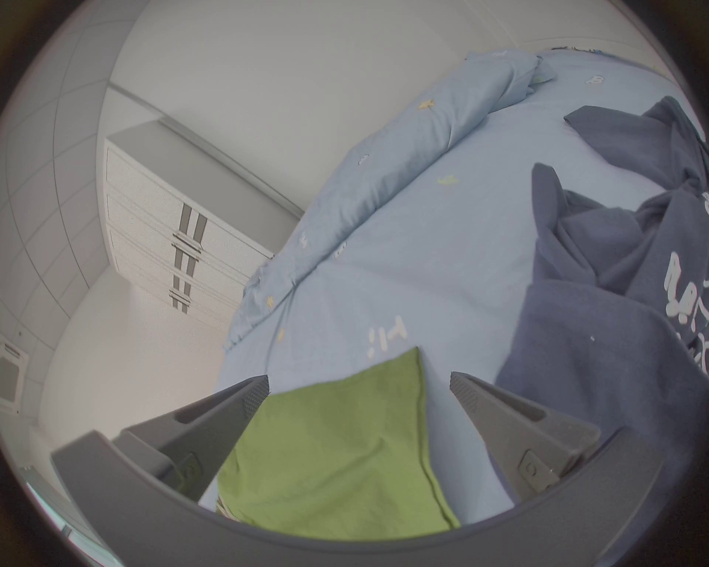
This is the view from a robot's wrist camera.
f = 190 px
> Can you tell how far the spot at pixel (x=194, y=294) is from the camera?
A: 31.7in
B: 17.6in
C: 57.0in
C
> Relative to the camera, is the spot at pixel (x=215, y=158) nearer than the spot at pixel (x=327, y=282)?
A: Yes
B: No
B
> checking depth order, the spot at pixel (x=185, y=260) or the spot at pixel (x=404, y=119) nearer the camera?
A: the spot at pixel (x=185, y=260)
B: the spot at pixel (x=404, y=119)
B
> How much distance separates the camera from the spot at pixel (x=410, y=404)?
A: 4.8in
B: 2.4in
A
